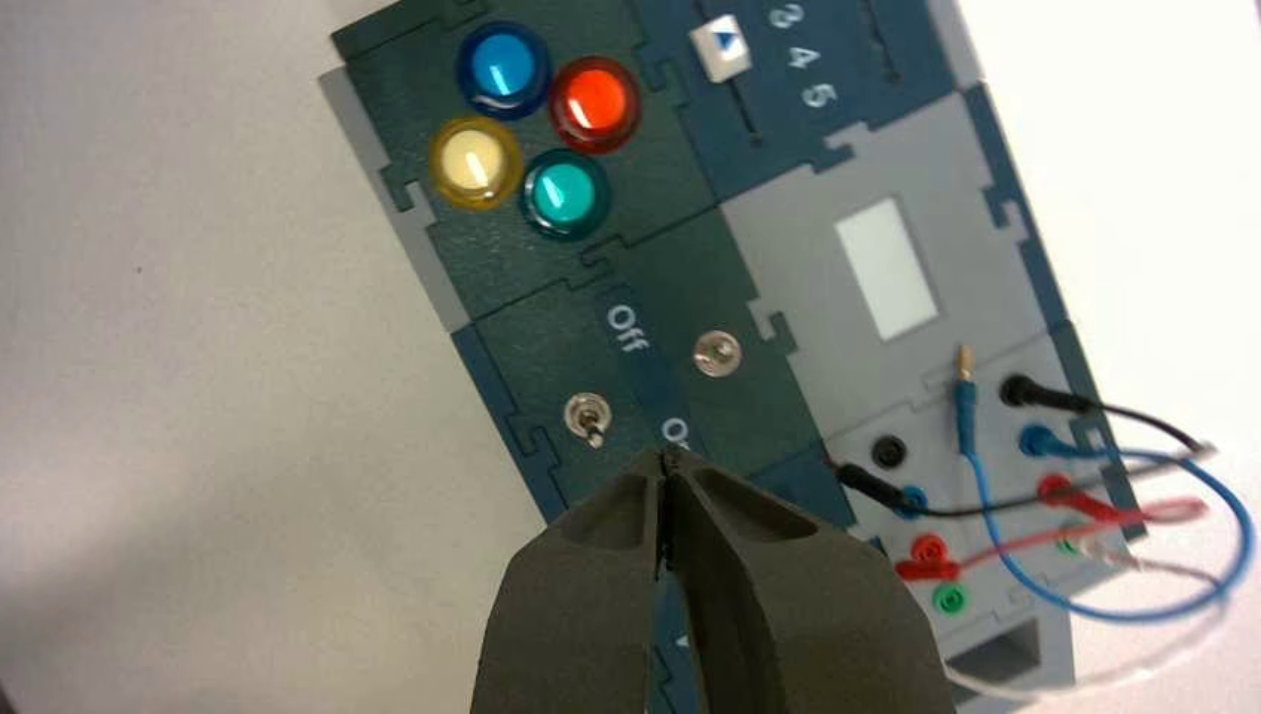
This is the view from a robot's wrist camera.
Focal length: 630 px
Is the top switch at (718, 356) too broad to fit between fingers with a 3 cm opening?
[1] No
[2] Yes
[1] No
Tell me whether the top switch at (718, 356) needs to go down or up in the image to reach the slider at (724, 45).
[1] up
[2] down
[1] up
